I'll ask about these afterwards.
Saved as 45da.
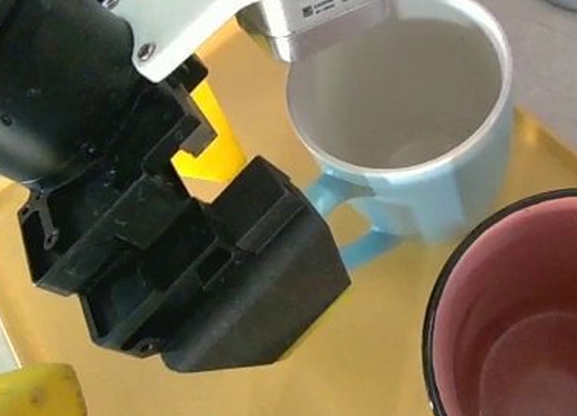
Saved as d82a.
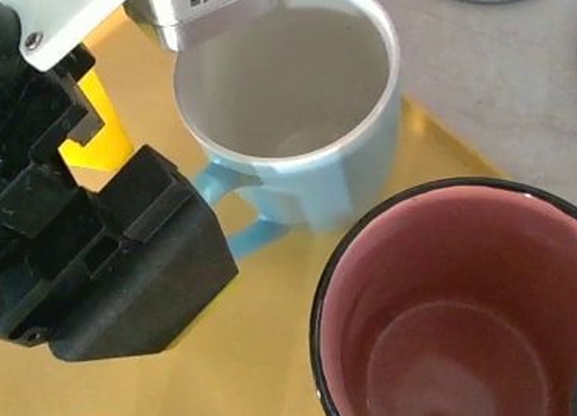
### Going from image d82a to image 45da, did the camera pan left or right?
left

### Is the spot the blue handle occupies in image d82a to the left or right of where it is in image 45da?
left

